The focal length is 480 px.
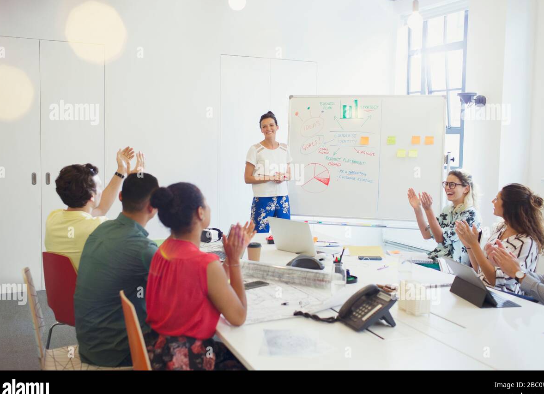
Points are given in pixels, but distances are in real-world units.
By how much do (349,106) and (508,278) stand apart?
2639mm

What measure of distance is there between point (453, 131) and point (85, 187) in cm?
455

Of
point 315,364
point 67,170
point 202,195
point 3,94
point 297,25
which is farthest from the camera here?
point 297,25

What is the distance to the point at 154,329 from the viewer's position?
184 cm

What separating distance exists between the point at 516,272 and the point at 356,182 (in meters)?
2.52

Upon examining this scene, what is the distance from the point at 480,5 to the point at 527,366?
4383 mm

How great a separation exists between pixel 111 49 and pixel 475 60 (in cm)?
372

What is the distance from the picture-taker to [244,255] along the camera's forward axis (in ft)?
9.60

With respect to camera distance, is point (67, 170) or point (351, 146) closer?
point (67, 170)

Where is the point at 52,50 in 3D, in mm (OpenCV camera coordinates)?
(-2102, -1409, 4634)

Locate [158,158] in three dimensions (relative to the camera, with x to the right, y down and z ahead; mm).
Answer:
(-1209, -410, 5130)

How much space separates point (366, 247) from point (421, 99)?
2107mm

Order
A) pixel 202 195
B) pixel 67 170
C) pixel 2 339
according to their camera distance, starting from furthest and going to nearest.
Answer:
pixel 2 339 → pixel 67 170 → pixel 202 195

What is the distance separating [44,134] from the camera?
4.68 m

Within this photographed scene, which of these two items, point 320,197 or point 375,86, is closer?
point 320,197

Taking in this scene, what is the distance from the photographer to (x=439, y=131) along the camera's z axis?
459cm

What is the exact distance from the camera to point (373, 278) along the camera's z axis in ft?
8.22

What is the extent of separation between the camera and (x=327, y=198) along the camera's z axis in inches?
190

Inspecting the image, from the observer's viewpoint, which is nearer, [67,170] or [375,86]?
[67,170]

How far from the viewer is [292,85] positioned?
5.77 m

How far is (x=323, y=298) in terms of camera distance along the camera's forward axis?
2134mm

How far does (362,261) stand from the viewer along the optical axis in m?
2.89

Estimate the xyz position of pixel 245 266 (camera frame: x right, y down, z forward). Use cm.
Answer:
(-13, 36, 247)
